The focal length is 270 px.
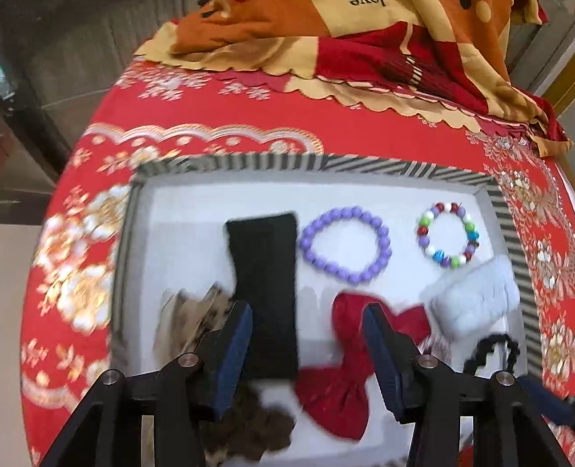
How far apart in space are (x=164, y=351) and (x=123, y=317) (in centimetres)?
4.3

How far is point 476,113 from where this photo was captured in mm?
317

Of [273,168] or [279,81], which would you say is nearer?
[273,168]

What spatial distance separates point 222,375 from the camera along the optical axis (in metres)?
0.08

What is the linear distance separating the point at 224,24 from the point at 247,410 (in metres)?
0.44

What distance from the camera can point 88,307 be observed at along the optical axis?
0.17 m

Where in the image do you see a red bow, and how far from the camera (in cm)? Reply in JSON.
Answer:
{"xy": [345, 389], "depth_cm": 15.0}

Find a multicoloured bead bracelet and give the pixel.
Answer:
(421,232)

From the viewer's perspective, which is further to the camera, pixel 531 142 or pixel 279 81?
pixel 531 142

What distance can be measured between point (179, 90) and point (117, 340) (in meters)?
0.27

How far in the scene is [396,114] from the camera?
28.8cm

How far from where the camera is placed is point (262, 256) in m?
0.17

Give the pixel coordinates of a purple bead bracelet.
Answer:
(345, 213)

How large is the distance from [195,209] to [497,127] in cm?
44.0

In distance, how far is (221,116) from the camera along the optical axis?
0.26 metres

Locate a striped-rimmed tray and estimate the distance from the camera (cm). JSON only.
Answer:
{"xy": [310, 163], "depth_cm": 20.7}

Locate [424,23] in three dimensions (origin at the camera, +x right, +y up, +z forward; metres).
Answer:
(0.196, 0.320, 0.281)

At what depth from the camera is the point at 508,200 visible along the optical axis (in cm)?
25.7

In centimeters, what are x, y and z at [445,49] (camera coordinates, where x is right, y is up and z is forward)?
(23.0, 28.2, 29.2)

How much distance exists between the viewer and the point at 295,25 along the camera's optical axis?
0.29m

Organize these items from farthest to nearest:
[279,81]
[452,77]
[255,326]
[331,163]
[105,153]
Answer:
[452,77]
[279,81]
[105,153]
[331,163]
[255,326]
